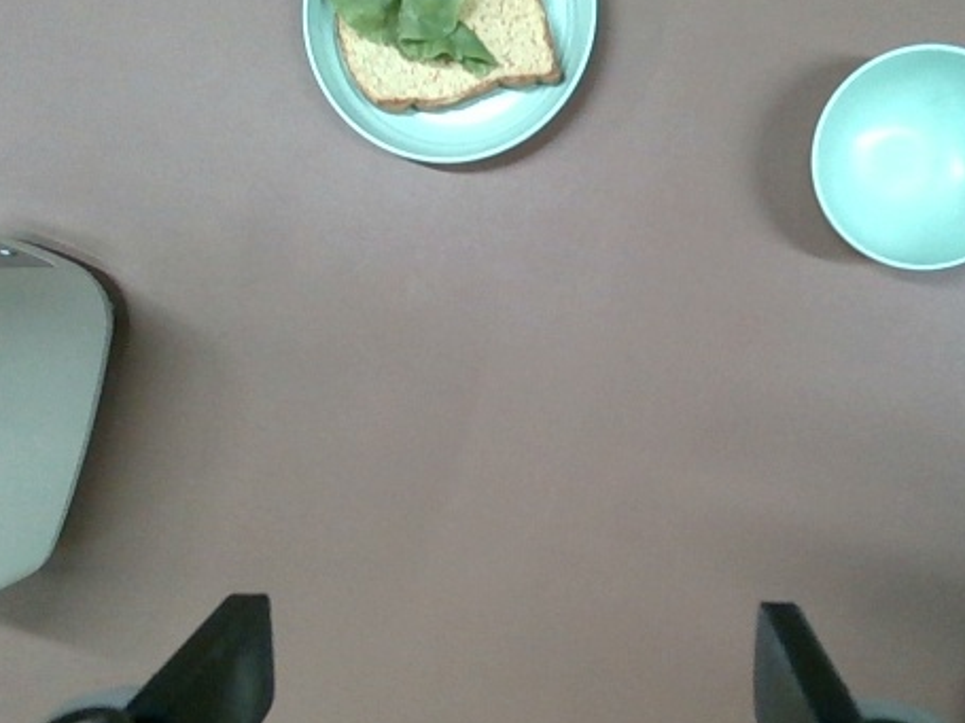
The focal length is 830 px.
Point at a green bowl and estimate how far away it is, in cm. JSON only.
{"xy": [930, 134], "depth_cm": 53.4}
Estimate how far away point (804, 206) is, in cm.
55.7
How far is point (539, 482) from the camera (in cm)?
58.9
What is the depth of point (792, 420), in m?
0.569
